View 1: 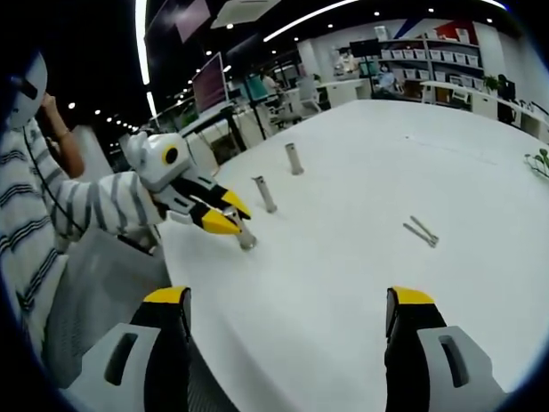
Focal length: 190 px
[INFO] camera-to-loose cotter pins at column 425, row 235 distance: 17.1 centimetres
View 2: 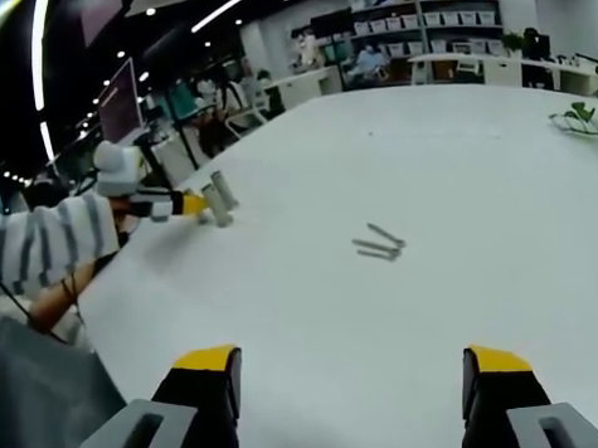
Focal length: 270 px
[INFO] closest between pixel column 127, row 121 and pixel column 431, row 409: pixel column 431, row 409
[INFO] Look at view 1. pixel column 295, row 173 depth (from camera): 38.8 centimetres
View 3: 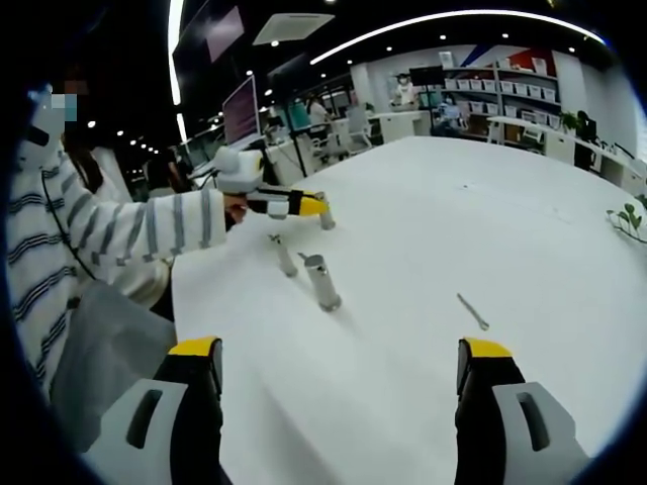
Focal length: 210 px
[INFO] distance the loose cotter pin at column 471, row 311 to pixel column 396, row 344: 8.4 centimetres
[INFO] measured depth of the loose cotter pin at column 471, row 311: 17.7 centimetres
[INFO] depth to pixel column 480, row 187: 37.3 centimetres
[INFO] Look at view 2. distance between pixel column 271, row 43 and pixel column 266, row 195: 624.3 centimetres
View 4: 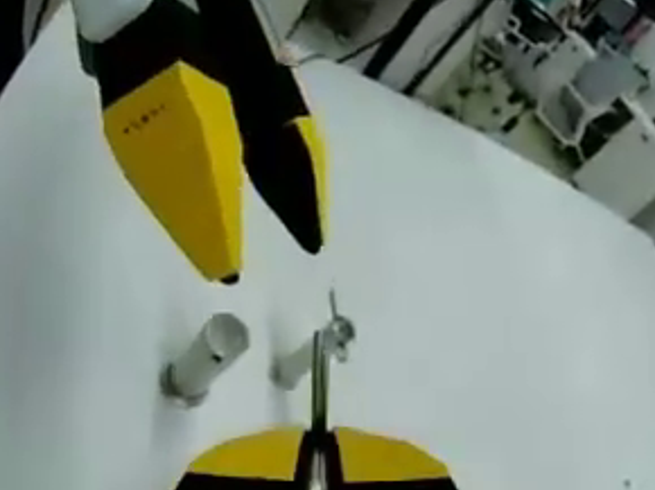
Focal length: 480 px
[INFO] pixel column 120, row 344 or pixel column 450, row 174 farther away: pixel column 450, row 174
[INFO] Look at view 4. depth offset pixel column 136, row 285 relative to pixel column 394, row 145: -23.6 centimetres
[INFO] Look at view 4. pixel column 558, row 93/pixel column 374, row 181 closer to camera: pixel column 374, row 181
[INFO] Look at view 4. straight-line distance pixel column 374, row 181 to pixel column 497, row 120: 241.9 centimetres
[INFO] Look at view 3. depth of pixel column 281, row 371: 17.9 centimetres
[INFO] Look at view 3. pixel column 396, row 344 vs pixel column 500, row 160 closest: pixel column 396, row 344
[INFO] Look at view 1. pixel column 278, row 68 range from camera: 481.3 centimetres
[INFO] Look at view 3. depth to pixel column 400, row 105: 387.5 centimetres
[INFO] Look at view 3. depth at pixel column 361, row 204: 42.3 centimetres
